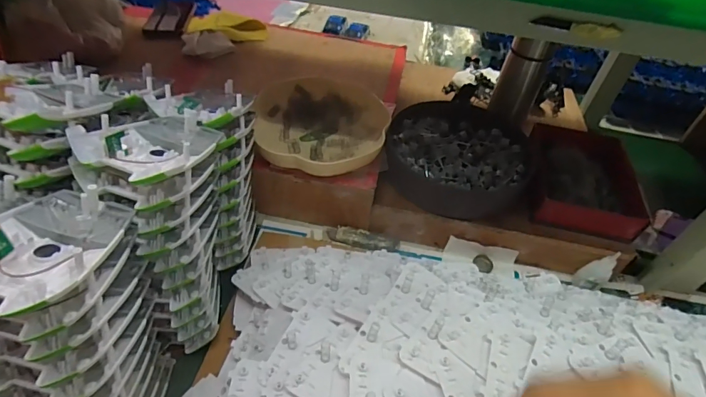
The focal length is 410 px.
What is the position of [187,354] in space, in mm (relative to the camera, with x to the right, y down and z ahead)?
(-182, 171, 446)

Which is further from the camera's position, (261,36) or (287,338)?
(261,36)

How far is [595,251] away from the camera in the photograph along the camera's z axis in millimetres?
548

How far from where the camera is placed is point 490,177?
58.1cm

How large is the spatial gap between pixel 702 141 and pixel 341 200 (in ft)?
2.477

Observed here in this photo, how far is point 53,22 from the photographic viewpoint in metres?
0.666

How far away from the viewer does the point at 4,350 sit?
295 mm

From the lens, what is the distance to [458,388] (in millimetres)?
352

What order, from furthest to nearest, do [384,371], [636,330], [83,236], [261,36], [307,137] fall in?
[261,36] → [307,137] → [636,330] → [384,371] → [83,236]

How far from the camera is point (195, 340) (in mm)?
454

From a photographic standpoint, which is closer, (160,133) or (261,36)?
(160,133)

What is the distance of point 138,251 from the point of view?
1.183 feet

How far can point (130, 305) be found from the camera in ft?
1.094

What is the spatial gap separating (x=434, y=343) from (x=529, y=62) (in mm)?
456

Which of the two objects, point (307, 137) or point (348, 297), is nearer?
point (348, 297)

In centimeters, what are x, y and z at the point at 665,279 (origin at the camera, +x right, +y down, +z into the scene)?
(40.5, 10.5, 52.6)

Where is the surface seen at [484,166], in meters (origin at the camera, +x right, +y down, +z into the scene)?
(0.193, -0.048, 0.596)

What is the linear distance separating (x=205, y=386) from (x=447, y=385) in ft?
0.767

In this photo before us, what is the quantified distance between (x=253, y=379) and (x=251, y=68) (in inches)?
22.29

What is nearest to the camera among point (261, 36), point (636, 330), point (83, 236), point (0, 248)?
point (0, 248)

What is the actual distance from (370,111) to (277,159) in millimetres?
183

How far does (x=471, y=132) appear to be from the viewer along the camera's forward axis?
67.2 centimetres

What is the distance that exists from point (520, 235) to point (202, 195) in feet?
1.337
